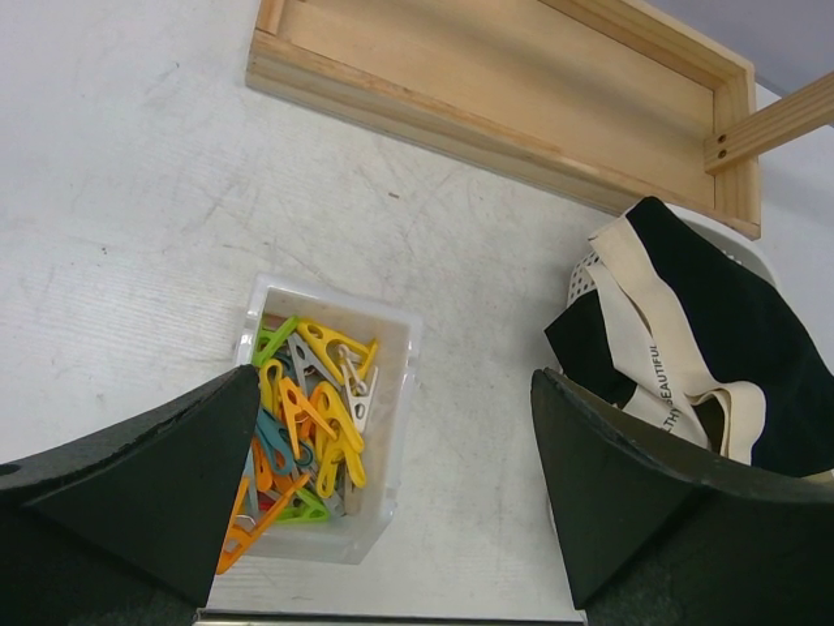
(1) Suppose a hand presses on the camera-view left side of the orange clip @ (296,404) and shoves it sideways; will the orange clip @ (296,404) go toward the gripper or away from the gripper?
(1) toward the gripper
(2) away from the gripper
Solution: (1)
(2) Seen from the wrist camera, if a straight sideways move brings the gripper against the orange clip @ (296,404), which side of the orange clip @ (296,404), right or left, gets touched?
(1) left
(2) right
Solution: (2)
